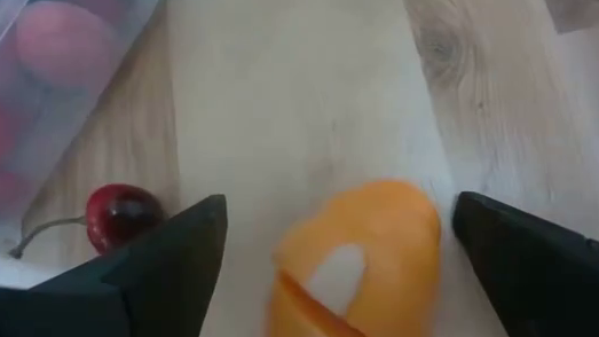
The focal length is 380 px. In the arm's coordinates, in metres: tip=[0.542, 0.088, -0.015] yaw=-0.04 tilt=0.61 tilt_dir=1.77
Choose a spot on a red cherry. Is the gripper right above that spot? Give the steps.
Red cherry: at (119, 213)
Spot straight below the gripper: (346, 207)
Error right in the image: about -0.059 m
Error up in the image: about -0.002 m
Image right, in the arm's axes = (cos(yaw), sin(yaw)) = (cos(-0.04), sin(-0.04)) = (0.999, -0.040)
Image up, in the arm's axes = (-sin(yaw), cos(yaw)) = (0.040, 0.999)
Move = error right * image right + error up * image up = -0.059 * (0.999, -0.040) + (-0.002) * (0.040, 0.999) = (-0.059, 0.000) m
Goal = tip + move = (0.542, 0.088) + (-0.059, 0.000) = (0.483, 0.088) m
Distance to move = sqrt((-0.059)^2 + 0.000^2) = 0.059 m
Lined up (within 0.02 m)? 0.059 >= 0.02, so no
